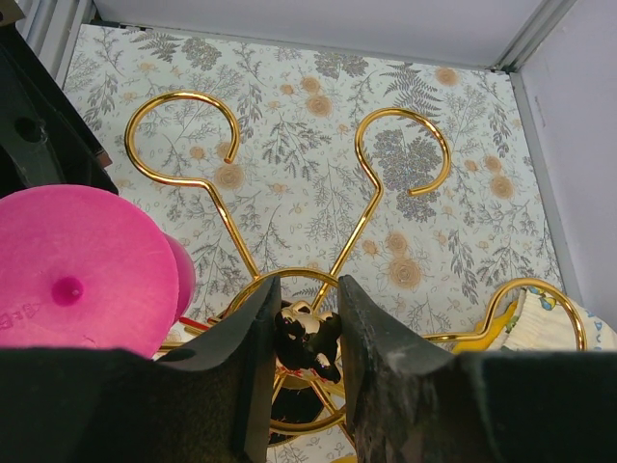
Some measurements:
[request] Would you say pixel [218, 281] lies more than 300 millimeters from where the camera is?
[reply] yep
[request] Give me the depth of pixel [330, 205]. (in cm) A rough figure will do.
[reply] 51 centimeters
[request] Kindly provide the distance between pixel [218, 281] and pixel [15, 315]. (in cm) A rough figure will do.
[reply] 32 centimeters
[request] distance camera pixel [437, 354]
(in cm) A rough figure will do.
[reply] 7 centimeters
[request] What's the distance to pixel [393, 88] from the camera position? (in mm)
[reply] 605 millimeters
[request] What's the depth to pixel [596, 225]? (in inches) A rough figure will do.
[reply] 20 inches
